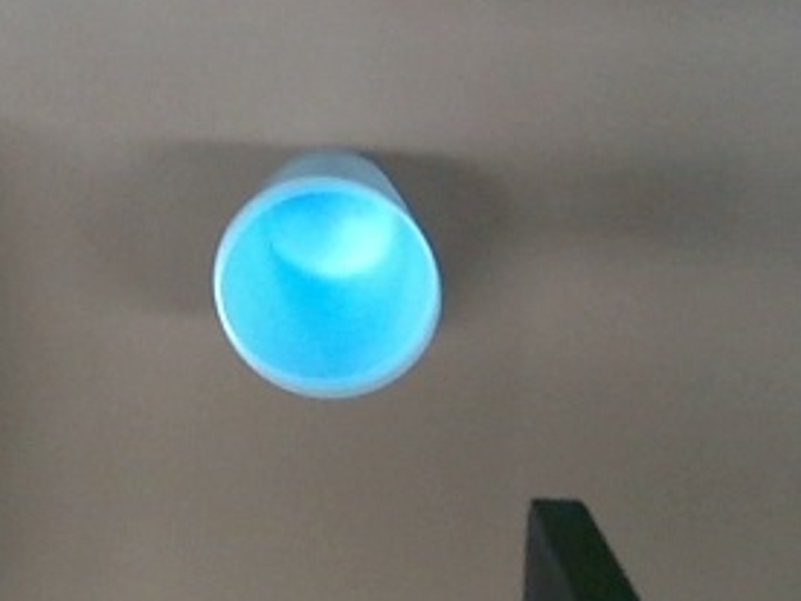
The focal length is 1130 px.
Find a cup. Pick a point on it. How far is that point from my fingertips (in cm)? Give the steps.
Where the fingertips would meet: at (196, 559), depth: about 16.4 cm
Cup: at (326, 274), depth: about 46.6 cm
Ahead = object depth - fingertip depth = 46.6 - 16.4 = 30.2 cm
Right of the fingertips: about 3.5 cm
Down from the fingertips: about -0.5 cm
Total distance = sqrt(ahead^2 + right^2 + down^2) = sqrt(30.2^2 + 3.5^2 + (-0.5)^2) = 30.4 cm
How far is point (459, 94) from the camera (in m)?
0.450
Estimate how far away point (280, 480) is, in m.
0.498
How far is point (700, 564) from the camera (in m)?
0.493
